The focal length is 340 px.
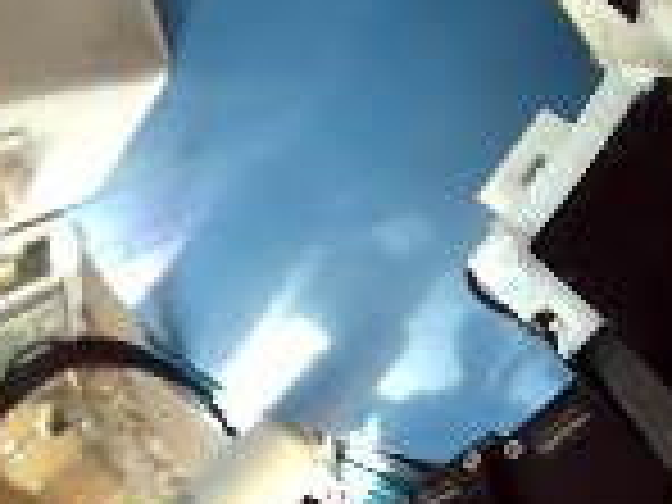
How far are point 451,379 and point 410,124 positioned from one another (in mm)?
117

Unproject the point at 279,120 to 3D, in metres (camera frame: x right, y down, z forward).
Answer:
(-0.026, -0.059, 0.150)

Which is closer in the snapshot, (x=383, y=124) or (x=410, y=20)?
(x=410, y=20)

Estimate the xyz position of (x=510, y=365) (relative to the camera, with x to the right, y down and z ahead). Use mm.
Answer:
(74, 50, 134)

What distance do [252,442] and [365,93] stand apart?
32.2 centimetres

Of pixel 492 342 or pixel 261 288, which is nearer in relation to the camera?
pixel 492 342

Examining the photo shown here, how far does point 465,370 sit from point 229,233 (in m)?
0.149

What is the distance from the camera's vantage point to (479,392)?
149mm

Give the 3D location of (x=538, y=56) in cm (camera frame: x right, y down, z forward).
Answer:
(6.1, -6.0, 8.5)

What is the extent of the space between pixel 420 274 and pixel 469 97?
0.073 meters

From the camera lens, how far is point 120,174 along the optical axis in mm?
261

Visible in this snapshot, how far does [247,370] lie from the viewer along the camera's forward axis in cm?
26.2

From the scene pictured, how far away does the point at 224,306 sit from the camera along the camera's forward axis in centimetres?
24.0

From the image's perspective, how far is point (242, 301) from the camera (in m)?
0.224

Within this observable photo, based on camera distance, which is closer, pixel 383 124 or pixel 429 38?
pixel 429 38

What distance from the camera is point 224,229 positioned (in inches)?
8.03

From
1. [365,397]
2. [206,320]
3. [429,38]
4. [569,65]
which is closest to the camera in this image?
[569,65]

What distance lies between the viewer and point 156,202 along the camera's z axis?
0.240 meters

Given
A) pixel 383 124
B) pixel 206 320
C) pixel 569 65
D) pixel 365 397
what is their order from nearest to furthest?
pixel 569 65, pixel 383 124, pixel 365 397, pixel 206 320

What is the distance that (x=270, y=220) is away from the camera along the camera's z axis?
178 millimetres

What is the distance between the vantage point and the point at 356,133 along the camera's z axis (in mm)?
131

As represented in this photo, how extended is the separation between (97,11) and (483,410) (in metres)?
0.290

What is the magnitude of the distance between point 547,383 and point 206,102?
0.216m
